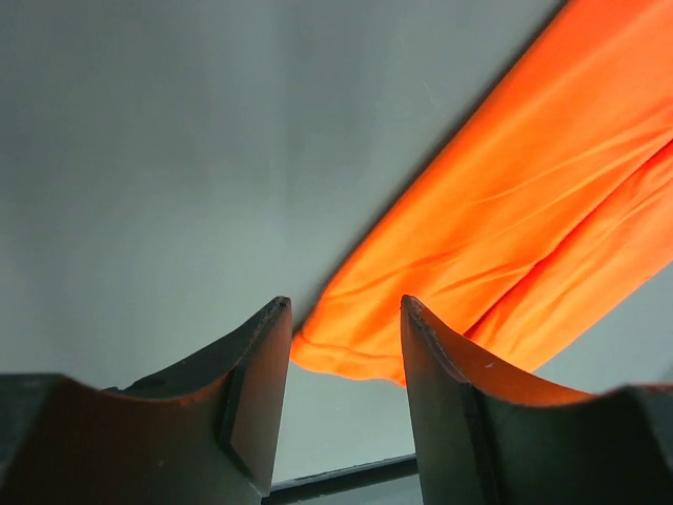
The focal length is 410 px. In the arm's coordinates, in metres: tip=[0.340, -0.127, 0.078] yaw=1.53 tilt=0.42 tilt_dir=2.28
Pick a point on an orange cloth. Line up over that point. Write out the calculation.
Orange cloth: at (538, 220)
Spot straight below the gripper: (308, 230)
Error right in the picture ≈ 0.130 m
Error up in the picture ≈ -0.014 m, ignoring height (the point only appears above the landing spot because of the viewpoint)
Picture right, in the arm's axes = (cos(yaw), sin(yaw)) = (cos(1.53), sin(1.53)) = (0.041, 0.999)
Picture up, in the arm's axes = (-sin(yaw), cos(yaw)) = (-0.999, 0.041)
Move = error right · picture right + error up · picture up = 0.130 · (0.041, 0.999) + (-0.014) · (-0.999, 0.041) = (0.019, 0.129) m
Target = tip + move = (0.340, -0.127) + (0.019, 0.129) = (0.359, 0.002) m
Distance to move = √(0.019² + 0.129²) = 0.130 m
Lined up before moving (within 0.02 m)? 0.130 ≥ 0.02, so no
